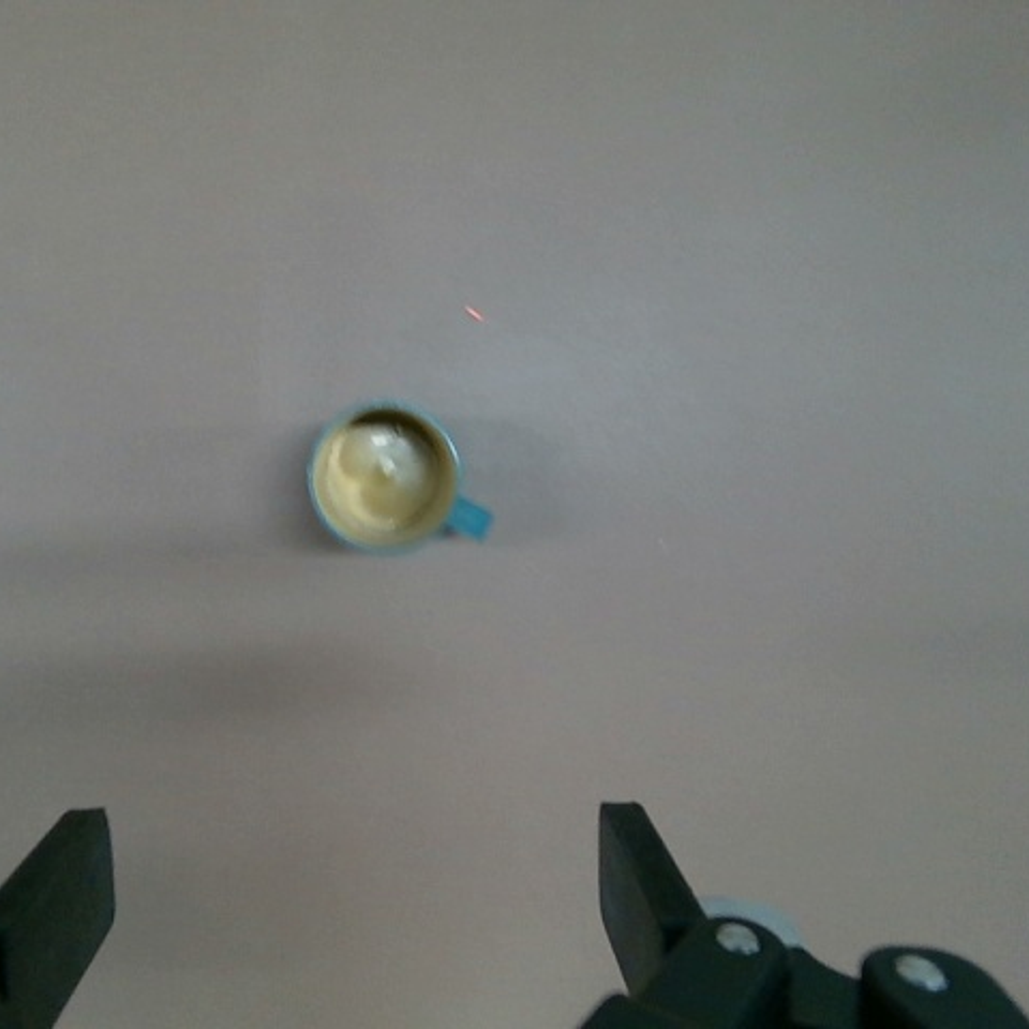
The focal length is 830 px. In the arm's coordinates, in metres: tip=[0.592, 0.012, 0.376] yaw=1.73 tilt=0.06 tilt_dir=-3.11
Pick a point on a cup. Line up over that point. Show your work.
Cup: pixel (384, 472)
Spot straight below the gripper: (384, 574)
Gap right in the image ≈ 0.001 m
Gap up in the image ≈ 0.066 m
Image right, in the arm's axes = (cos(yaw), sin(yaw)) = (cos(1.73), sin(1.73)) = (-0.159, 0.987)
Image up, in the arm's axes = (-sin(yaw), cos(yaw)) = (-0.987, -0.159)
Move = gap right * image right + gap up * image up = 0.001 * (-0.159, 0.987) + 0.066 * (-0.987, -0.159) = (-0.065, -0.010) m
Goal = tip + move = (0.592, 0.012) + (-0.065, -0.010) = (0.527, 0.002) m
Distance to move = sqrt((-0.065)^2 + (-0.010)^2) = 0.066 m
Lined up before moving (within 0.02 m)? 0.066 >= 0.02, so no
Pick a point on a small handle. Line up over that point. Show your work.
Small handle: pixel (470, 519)
Spot straight below the gripper: (384, 574)
Gap right in the image ≈ 0.055 m
Gap up in the image ≈ 0.036 m
Image right, in the arm's axes = (cos(yaw), sin(yaw)) = (cos(1.73), sin(1.73)) = (-0.159, 0.987)
Image up, in the arm's axes = (-sin(yaw), cos(yaw)) = (-0.987, -0.159)
Move = gap right * image right + gap up * image up = 0.055 * (-0.159, 0.987) + 0.036 * (-0.987, -0.159) = (-0.044, 0.049) m
Goal = tip + move = (0.592, 0.012) + (-0.044, 0.049) = (0.548, 0.061) m
Distance to move = sqrt((-0.044)^2 + 0.049^2) = 0.066 m
Lined up before moving (within 0.02 m)? 0.066 >= 0.02, so no
